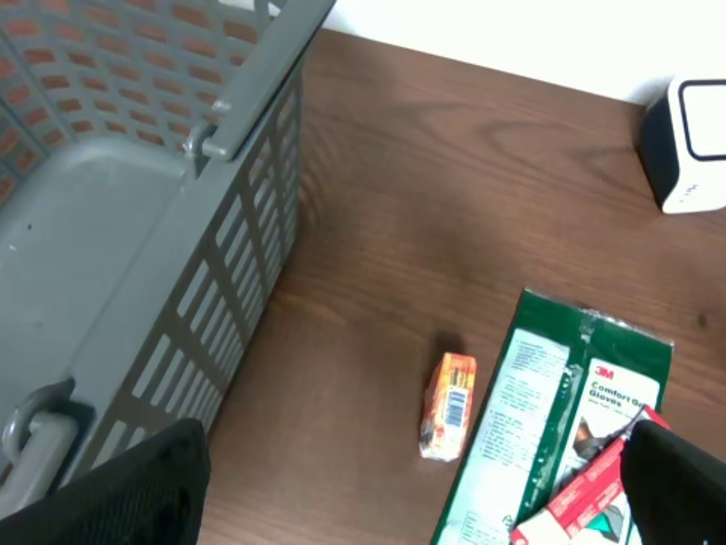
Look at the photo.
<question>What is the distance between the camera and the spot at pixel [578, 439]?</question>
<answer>Around 37.8 cm</answer>
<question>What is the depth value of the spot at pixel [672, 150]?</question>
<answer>Around 46.5 cm</answer>
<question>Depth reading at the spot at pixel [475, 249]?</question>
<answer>Around 47.4 cm</answer>
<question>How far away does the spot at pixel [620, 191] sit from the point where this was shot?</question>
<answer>Around 50.9 cm</answer>
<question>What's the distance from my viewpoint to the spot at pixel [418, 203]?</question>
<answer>Around 49.4 cm</answer>
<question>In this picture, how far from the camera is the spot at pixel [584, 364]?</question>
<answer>Around 40.6 cm</answer>
